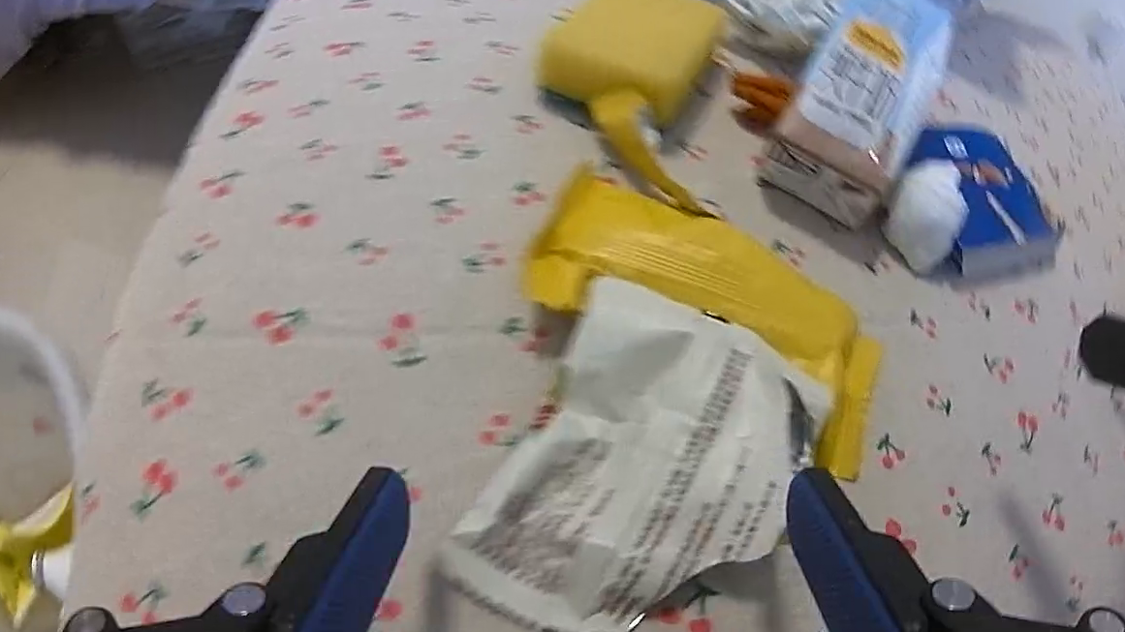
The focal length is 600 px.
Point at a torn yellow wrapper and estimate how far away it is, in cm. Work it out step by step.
Location: (603, 227)
Edge pixels: (550, 216), (870, 400)
Span in the image = √((870 - 550)² + (400 - 216)²) = 369 px
Real span ≈ 11.8 cm
Distance = focal length × real span / span in the image = 600 × 11.8 / 369 = 19.2 cm
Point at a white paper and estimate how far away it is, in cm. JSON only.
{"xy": [683, 429], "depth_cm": 14.4}
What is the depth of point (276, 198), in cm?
19.6
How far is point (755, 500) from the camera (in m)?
0.14
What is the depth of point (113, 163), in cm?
58.1
